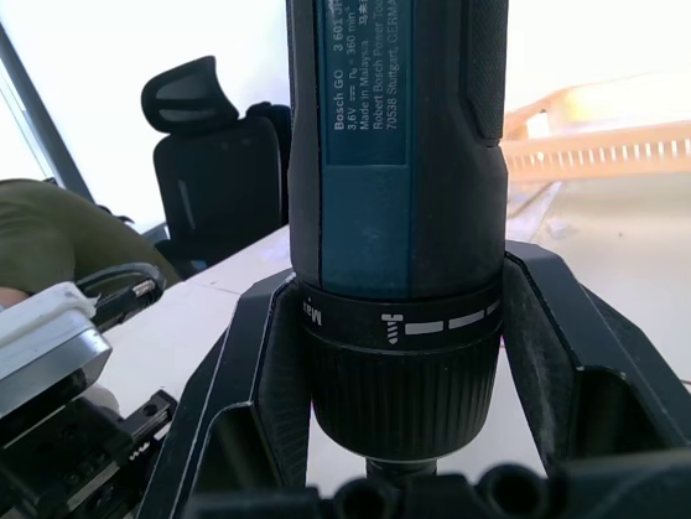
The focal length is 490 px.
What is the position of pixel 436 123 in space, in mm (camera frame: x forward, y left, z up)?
(68, -13, 19)

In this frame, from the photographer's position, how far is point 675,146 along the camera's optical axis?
374mm

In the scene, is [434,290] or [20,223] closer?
[434,290]

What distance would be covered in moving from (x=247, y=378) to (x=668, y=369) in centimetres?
5.4

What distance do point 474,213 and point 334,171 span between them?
22 mm

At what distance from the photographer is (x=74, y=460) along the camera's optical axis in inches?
6.40

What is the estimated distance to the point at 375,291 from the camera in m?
0.07

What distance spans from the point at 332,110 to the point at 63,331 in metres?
0.12

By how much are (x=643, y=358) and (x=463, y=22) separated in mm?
50

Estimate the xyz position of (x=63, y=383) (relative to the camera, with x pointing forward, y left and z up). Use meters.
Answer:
(0.154, 0.089, -0.039)

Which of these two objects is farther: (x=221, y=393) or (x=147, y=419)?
(x=147, y=419)

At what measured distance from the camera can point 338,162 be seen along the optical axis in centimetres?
7.2

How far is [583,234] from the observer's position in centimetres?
44.9

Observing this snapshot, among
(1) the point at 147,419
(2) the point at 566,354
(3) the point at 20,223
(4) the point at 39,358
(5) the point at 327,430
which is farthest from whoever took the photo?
(3) the point at 20,223

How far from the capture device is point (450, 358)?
7.8cm

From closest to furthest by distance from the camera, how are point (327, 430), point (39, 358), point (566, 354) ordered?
point (566, 354) → point (327, 430) → point (39, 358)

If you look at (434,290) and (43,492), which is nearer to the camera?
(434,290)

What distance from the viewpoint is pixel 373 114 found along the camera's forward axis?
68 mm

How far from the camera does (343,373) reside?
0.267 ft

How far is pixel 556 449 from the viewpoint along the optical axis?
6.5 centimetres

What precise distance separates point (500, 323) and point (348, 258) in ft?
0.10

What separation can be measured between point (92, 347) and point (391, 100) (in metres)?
0.12

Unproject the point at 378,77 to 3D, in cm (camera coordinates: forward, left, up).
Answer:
(6.7, -0.5, 2.5)
